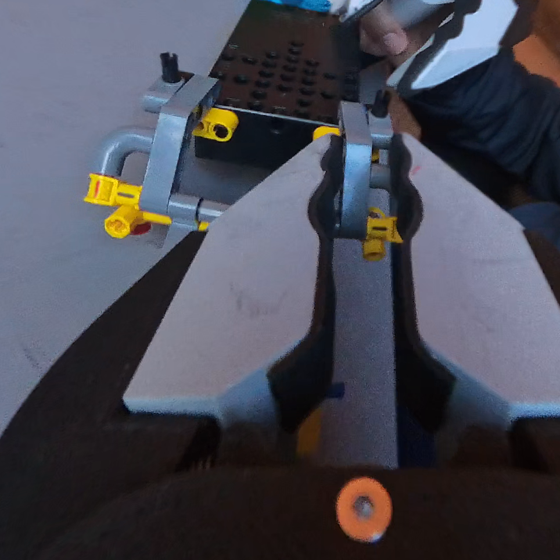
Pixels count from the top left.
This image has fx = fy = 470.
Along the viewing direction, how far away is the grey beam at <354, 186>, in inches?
5.3 in.
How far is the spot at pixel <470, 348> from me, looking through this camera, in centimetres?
Roughly 7.0 cm.
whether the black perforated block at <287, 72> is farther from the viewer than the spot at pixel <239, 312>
yes
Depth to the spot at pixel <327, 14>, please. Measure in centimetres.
Maybe 20.2 cm.
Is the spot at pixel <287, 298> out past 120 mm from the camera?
no
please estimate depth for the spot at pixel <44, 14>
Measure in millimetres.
Depth: 184 mm.
